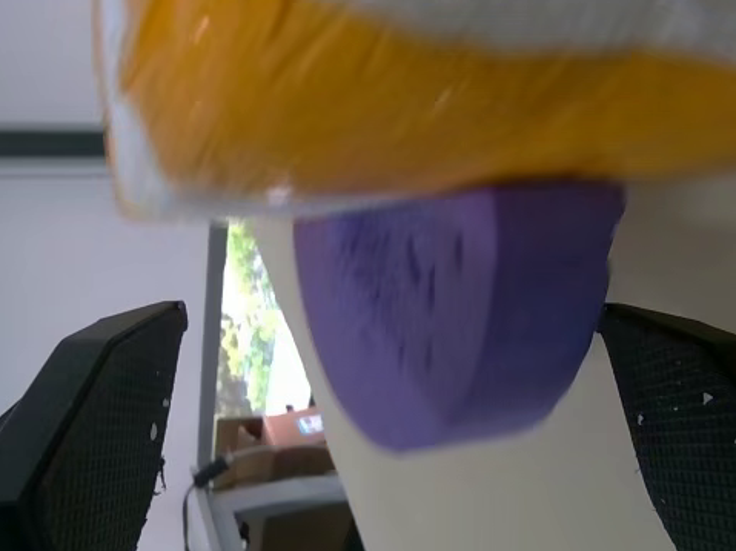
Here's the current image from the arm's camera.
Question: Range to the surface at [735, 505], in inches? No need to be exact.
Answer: Approx. 3 inches

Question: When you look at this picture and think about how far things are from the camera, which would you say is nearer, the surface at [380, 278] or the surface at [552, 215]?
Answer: The surface at [552, 215]

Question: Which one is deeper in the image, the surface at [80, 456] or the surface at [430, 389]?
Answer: The surface at [430, 389]

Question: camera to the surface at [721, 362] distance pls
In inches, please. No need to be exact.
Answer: Approx. 3 inches

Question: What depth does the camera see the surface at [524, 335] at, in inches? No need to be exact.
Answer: Approx. 3 inches

